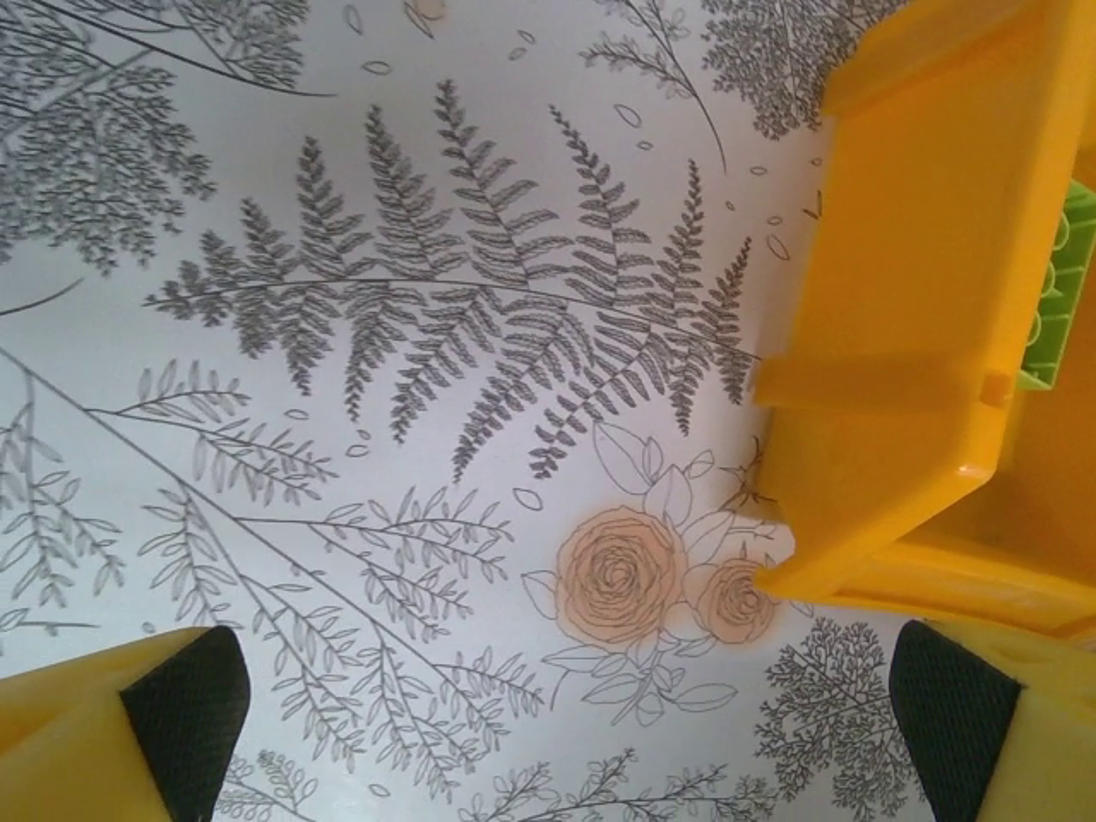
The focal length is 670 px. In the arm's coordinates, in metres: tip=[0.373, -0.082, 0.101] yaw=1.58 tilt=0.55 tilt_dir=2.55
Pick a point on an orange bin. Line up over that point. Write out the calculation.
Orange bin: at (925, 309)
Going straight down, the gripper lands at: (455, 542)
Offset right in the image ≈ 0.097 m
Offset up in the image ≈ 0.056 m
Image right, in the arm's axes = (cos(yaw), sin(yaw)) = (cos(1.58), sin(1.58)) = (-0.009, 1.000)
Image up, in the arm's axes = (-sin(yaw), cos(yaw)) = (-1.000, -0.009)
Move = offset right × image right + offset up × image up = 0.097 × (-0.009, 1.000) + 0.056 × (-1.000, -0.009) = (-0.057, 0.096) m
Goal = tip + move = (0.373, -0.082) + (-0.057, 0.096) = (0.316, 0.014) m
Length of the move = √((-0.057)² + 0.096²) = 0.112 m
Already lined up (within 0.02 m)? 0.112 ≥ 0.02, so no
